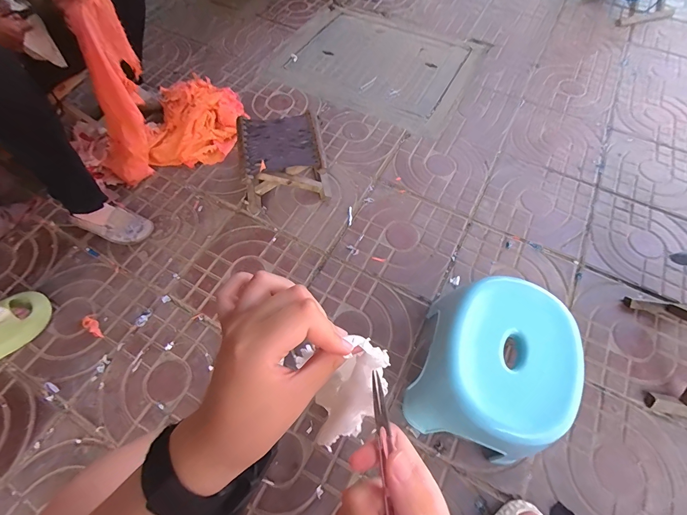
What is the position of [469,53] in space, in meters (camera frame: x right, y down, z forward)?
(0.498, -0.807, 1.313)

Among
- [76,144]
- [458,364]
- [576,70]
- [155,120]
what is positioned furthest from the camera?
[576,70]

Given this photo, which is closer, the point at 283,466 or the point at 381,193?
the point at 283,466

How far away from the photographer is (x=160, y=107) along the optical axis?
43.40 inches

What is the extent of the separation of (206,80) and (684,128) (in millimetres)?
1635

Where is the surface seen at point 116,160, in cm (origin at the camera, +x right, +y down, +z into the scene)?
(-64.7, -27.6, 94.8)

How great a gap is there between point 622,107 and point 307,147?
1.144m

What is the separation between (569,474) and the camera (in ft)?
2.231

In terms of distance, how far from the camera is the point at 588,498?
25.96 inches

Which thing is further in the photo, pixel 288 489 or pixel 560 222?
pixel 560 222

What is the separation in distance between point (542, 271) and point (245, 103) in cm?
110.1

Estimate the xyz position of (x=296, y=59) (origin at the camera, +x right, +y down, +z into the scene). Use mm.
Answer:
(-184, -774, 1294)

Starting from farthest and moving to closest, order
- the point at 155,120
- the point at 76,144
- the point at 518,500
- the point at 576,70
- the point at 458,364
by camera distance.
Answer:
the point at 576,70 → the point at 155,120 → the point at 76,144 → the point at 518,500 → the point at 458,364

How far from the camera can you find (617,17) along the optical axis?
1.371m

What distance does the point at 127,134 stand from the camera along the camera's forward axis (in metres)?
0.909

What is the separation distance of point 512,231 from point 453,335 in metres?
0.527

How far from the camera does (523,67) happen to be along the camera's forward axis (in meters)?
1.259

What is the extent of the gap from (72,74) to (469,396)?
117.1cm

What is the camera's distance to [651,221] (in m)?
0.981

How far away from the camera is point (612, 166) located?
3.511ft

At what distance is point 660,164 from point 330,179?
3.473ft

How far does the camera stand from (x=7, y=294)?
80.1 cm
